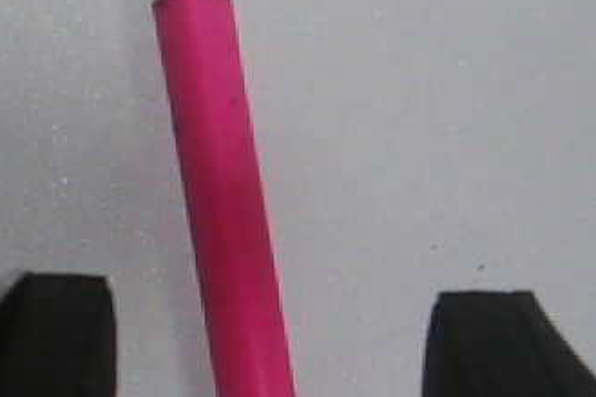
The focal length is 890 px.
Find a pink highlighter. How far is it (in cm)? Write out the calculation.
Position in the image: (194, 8)
Edge pixels: (201, 298), (278, 286)
Size in pixels = √((278 − 201)² + (298 − 286)²) = 78 px
Real size ≈ 1.5 cm
Distance = focal length × real size ÷ size in pixels = 890 × 1.5 ÷ 78 = 17.1 cm
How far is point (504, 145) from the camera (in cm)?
19.4
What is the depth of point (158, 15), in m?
0.174
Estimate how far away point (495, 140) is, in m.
0.194
